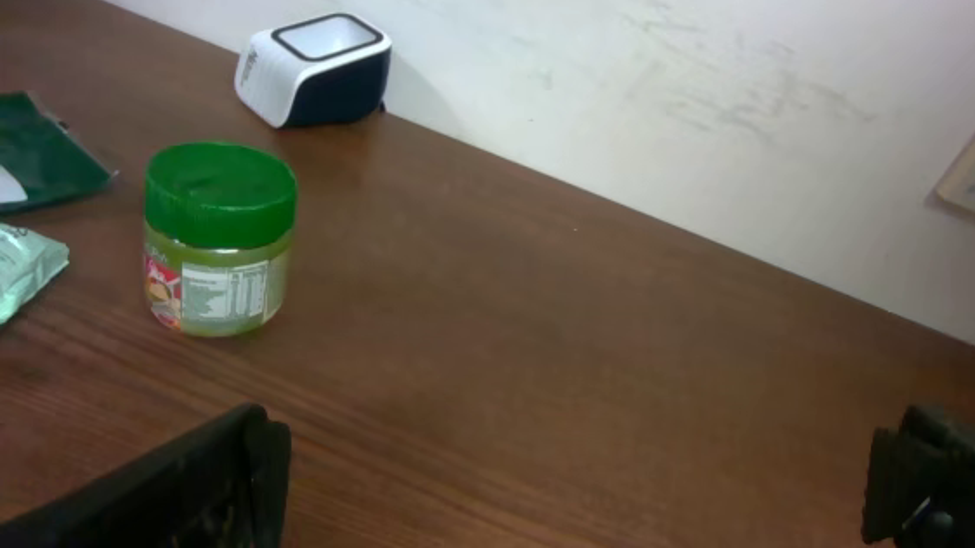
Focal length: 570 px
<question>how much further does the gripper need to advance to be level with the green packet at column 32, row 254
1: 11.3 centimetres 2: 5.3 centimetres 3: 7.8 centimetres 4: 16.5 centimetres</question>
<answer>4</answer>
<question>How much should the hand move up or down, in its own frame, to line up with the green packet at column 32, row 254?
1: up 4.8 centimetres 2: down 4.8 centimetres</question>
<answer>2</answer>
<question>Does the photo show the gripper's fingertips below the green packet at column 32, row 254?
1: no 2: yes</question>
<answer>2</answer>
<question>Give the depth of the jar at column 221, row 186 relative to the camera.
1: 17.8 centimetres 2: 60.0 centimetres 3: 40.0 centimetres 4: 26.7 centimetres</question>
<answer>4</answer>
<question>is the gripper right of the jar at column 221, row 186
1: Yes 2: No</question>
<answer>1</answer>
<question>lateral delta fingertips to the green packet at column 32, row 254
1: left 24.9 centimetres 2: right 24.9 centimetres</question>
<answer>1</answer>
